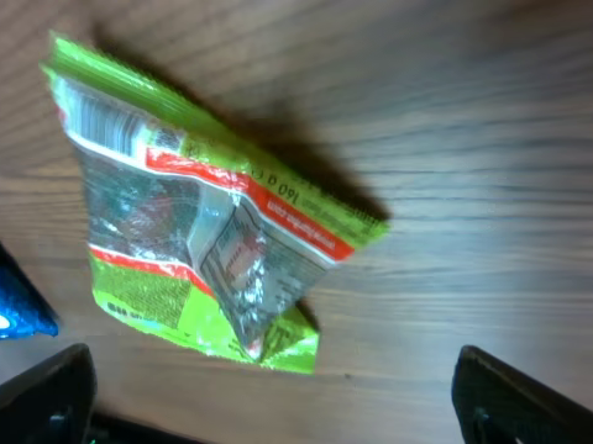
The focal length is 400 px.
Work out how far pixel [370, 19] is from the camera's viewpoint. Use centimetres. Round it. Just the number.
12
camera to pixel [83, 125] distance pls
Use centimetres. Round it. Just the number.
14
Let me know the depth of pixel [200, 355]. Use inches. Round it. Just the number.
12
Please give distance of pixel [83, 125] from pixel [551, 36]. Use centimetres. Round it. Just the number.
15
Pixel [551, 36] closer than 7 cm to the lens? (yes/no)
No.
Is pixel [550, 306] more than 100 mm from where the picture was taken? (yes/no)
Yes.
